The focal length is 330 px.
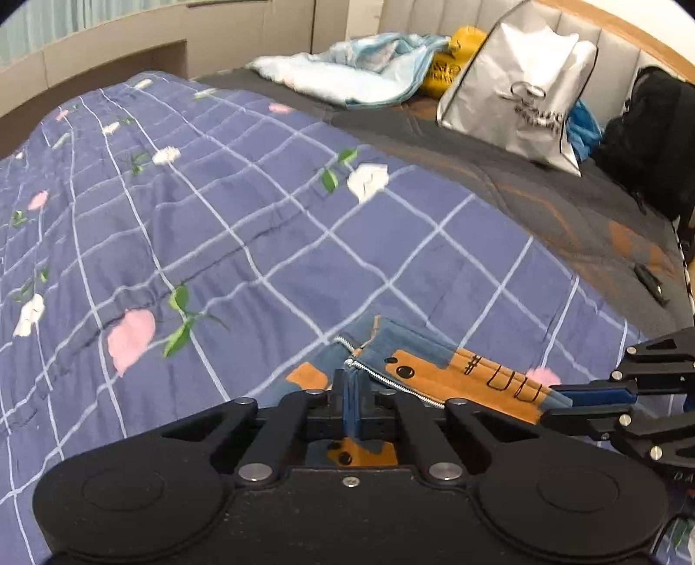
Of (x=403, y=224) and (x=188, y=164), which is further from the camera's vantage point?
(x=188, y=164)

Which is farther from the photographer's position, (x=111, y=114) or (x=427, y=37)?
(x=427, y=37)

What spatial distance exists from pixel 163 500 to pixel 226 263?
19.6 cm

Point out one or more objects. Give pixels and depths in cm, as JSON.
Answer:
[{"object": "bed", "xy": [261, 226], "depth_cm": 25.4}]

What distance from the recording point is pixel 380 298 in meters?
0.216

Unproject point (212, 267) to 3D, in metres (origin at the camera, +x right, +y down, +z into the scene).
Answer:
(-0.102, -0.024, 0.219)

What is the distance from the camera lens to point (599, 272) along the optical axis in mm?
332

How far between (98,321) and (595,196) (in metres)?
0.782

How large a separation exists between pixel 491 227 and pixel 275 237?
0.180 m

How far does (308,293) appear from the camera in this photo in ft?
0.691

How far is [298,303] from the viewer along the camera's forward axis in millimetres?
203

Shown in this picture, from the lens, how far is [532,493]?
0.159 feet

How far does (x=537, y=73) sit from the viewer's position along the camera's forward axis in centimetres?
41.9

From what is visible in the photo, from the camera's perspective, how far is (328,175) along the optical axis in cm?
29.3

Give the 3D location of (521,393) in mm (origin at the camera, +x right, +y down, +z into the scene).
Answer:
(88, 48, 149)

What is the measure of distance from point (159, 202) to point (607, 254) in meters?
0.568

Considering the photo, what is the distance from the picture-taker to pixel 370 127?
1.753 feet

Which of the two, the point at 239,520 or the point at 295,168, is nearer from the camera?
the point at 239,520
